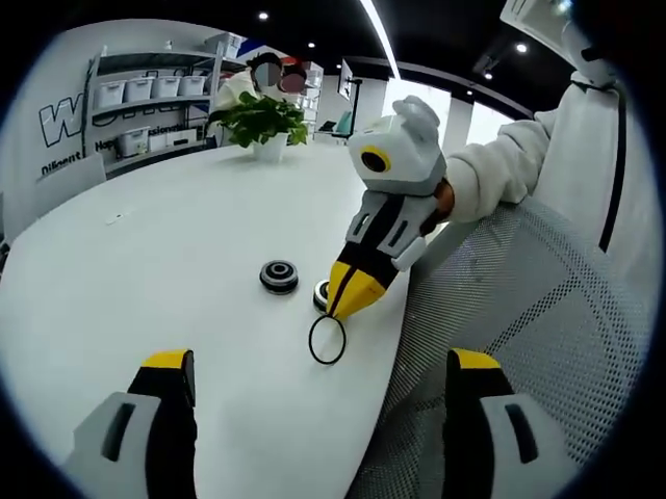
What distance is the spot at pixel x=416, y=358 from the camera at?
Around 7.9 in.
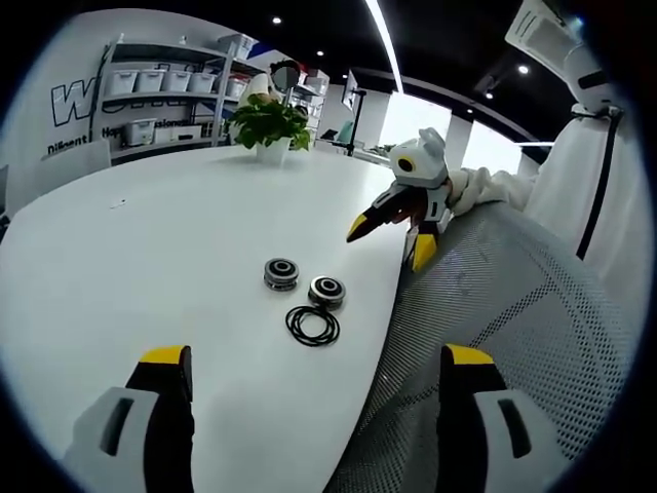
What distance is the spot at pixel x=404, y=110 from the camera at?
Around 181.6 in.
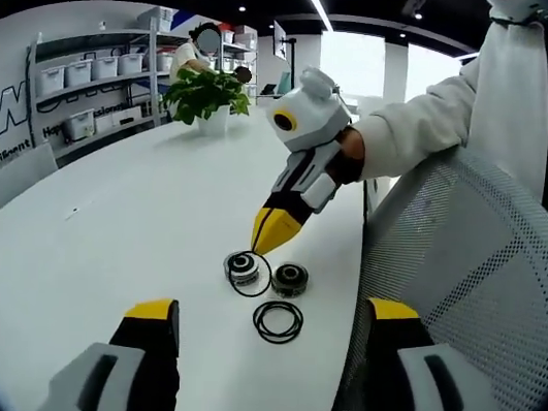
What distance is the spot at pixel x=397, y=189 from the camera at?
Around 12.5 in.
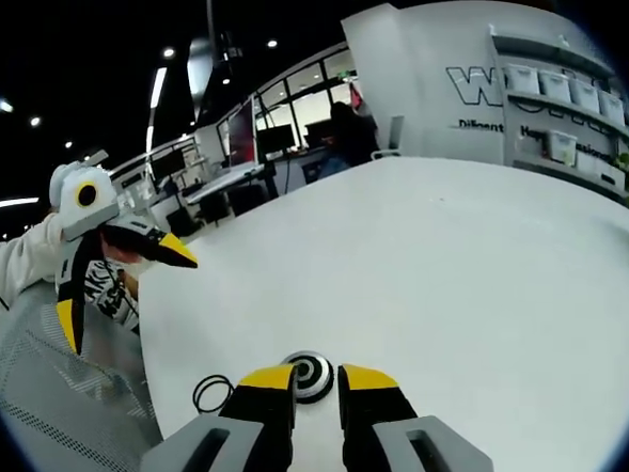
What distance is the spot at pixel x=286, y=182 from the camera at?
Around 80.4 in.
